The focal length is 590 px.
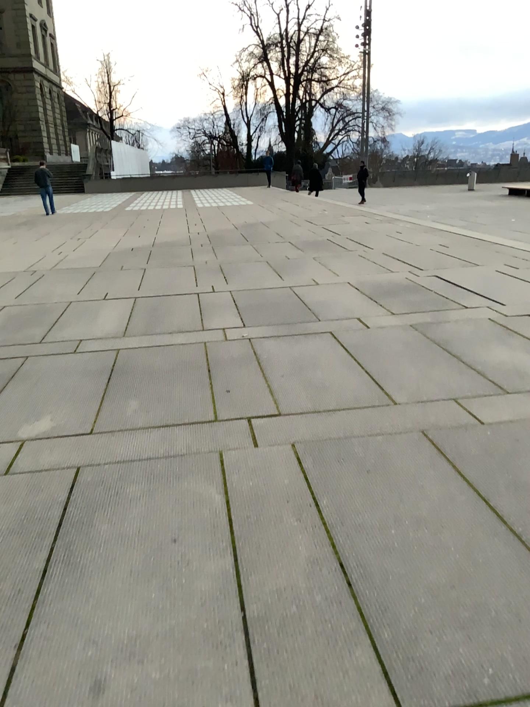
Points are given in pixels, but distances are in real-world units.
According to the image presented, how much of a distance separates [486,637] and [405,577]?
1.16 feet

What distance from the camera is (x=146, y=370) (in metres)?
4.48

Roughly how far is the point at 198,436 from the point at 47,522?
1014mm

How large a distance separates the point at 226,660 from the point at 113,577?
613 mm

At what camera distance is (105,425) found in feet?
11.8

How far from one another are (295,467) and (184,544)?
2.56 feet

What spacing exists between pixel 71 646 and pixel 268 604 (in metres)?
0.66

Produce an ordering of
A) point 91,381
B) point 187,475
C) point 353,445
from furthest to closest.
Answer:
point 91,381, point 353,445, point 187,475

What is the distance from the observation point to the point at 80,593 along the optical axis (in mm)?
2160

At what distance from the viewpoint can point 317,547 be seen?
2.36 meters

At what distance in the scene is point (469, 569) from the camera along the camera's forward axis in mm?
2201

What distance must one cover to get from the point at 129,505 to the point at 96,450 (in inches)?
26.4

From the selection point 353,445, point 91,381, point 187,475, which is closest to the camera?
point 187,475

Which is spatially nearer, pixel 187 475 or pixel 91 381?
pixel 187 475

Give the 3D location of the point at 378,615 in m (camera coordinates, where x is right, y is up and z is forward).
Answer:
(0.39, -0.92, 1.99)

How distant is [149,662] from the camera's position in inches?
72.6

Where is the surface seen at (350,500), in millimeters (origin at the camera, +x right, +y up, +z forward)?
(397, -704, 2676)

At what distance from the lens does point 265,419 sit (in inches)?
141

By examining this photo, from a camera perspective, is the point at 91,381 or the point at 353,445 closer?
the point at 353,445

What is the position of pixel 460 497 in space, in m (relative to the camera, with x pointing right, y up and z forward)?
(0.90, -0.69, 2.66)

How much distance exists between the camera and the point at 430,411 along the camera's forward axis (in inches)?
141

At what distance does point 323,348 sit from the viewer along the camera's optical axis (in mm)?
4859
